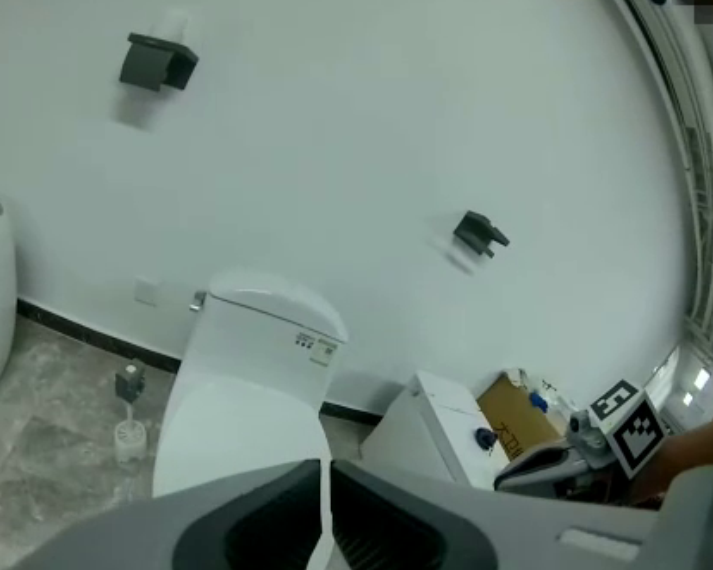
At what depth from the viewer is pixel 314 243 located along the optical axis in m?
0.887

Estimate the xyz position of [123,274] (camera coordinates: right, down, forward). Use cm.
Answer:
(-82.4, -7.3, 73.0)

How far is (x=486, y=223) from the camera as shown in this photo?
0.915m

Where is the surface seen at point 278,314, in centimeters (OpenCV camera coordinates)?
(-19.0, 6.8, 61.0)

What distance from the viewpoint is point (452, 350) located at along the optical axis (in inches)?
49.71

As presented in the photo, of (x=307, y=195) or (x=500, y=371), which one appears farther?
(x=500, y=371)

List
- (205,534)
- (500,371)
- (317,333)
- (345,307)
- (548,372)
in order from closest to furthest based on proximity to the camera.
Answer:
1. (205,534)
2. (317,333)
3. (345,307)
4. (500,371)
5. (548,372)

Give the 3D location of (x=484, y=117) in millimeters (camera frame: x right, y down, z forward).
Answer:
(461, -609, 851)

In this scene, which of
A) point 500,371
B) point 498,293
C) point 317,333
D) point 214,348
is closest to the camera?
point 214,348

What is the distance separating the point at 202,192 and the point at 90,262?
1.684 ft

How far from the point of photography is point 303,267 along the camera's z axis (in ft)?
2.984

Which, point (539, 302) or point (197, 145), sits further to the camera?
point (539, 302)

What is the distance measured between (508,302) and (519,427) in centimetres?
71.8

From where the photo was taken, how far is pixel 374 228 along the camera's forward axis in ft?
3.016

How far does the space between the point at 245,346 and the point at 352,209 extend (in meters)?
0.557

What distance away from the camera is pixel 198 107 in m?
0.628

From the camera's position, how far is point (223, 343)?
564mm

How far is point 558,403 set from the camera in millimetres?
1503

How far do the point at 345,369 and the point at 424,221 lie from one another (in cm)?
71.5

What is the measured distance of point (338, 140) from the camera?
30.59 inches

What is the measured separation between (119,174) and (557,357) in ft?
8.035

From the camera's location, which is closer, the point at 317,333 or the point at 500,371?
the point at 317,333

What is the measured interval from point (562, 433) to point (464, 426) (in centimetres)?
71.0
